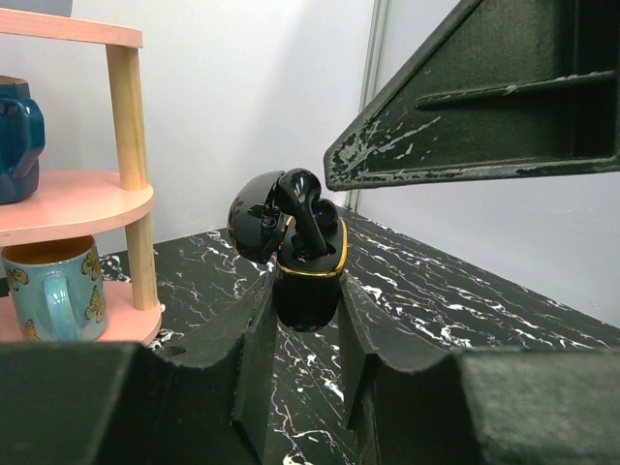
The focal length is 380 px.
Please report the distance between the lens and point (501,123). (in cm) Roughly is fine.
10 cm
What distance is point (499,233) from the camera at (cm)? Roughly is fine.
79 cm
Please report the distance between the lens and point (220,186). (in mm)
788 mm
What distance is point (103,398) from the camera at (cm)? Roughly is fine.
3 cm
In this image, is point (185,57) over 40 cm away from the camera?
yes
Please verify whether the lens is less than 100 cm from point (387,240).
yes
